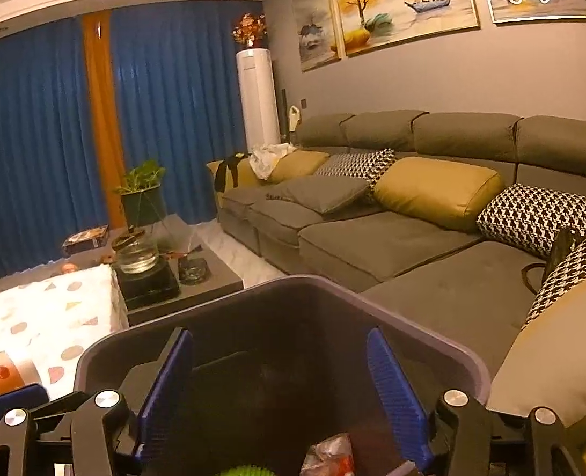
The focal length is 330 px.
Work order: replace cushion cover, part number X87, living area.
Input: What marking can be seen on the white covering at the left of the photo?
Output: The white covering is marked with scattered pinkish-brown spots.
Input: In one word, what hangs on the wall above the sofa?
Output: Pictures
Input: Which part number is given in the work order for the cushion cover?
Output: Part number X87
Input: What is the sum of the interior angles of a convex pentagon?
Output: The interior angles of a convex pentagon sum to 540 degrees.
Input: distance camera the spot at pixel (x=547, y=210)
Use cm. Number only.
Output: 90.1
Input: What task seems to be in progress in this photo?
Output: The gripper appears to be placing something into, or retrieving something from, a dark open container.
